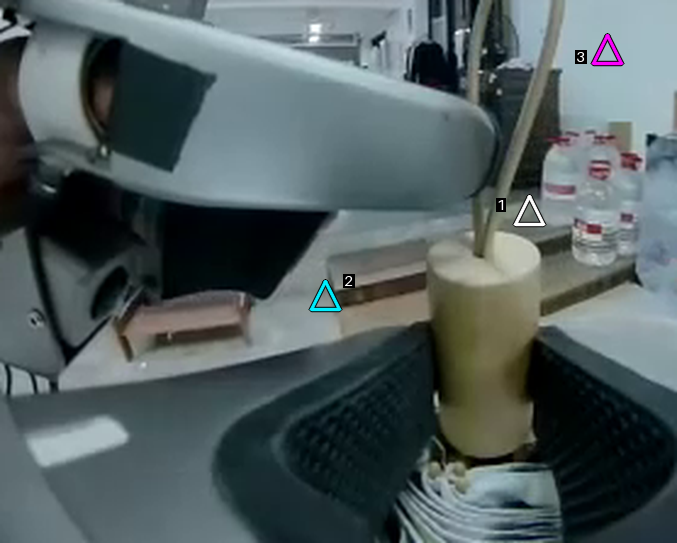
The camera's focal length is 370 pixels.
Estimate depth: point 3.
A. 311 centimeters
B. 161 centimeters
B.
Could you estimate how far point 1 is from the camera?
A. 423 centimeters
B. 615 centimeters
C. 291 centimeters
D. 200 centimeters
D.
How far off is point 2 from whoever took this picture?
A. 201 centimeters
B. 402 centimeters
A.
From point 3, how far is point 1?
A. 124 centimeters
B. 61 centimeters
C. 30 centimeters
A.
